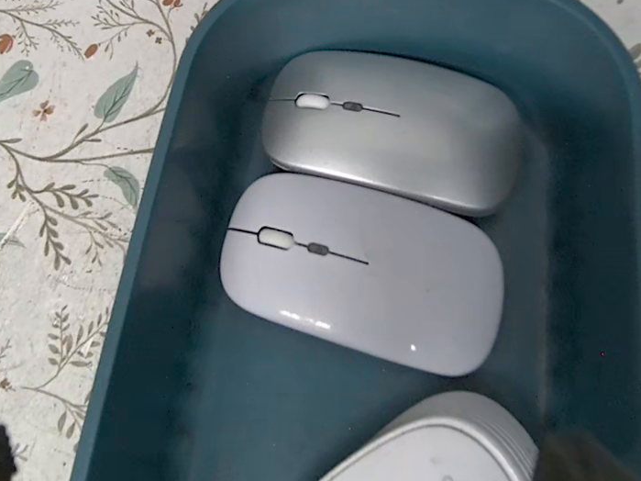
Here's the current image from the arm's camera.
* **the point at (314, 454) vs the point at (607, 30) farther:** point at (314, 454)
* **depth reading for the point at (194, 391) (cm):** 26.1
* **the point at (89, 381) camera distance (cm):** 27.2
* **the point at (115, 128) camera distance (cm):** 29.7
